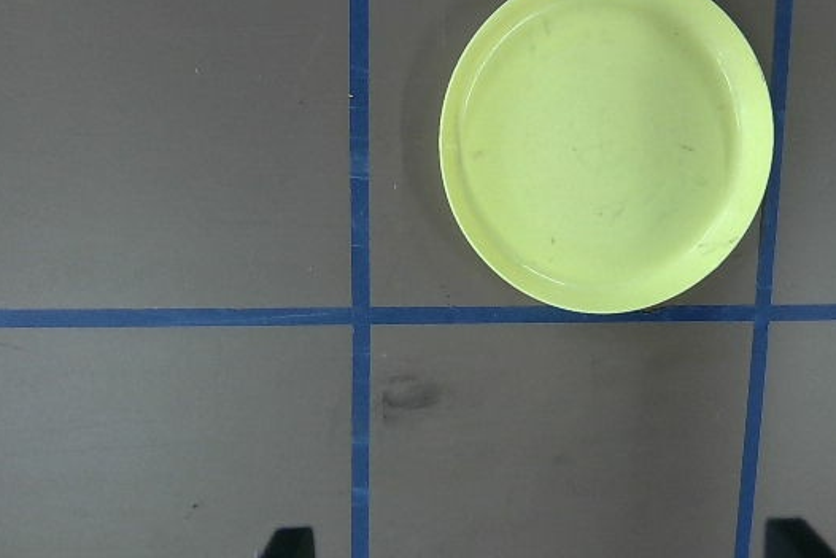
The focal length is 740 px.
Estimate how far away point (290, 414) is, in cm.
41.6
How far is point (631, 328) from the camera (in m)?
0.433
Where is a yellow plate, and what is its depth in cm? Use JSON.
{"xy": [607, 115], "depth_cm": 40.9}
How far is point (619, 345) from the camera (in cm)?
43.4
